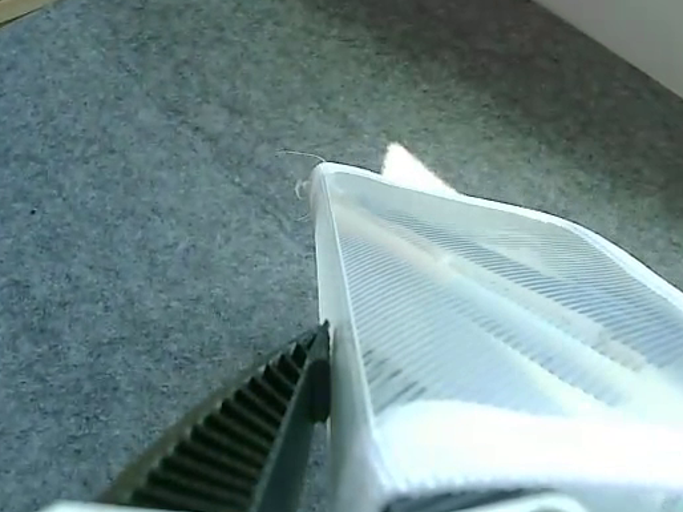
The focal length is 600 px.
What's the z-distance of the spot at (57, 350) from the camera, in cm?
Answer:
It's roughly 30.1cm from the lens.
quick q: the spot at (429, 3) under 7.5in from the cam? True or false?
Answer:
False.
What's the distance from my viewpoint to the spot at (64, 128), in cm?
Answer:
The depth is 37.4cm.
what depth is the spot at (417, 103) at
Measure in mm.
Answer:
Its depth is about 414mm.
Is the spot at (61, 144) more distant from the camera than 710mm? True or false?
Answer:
False.
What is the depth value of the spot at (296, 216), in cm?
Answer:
Around 35.6cm.
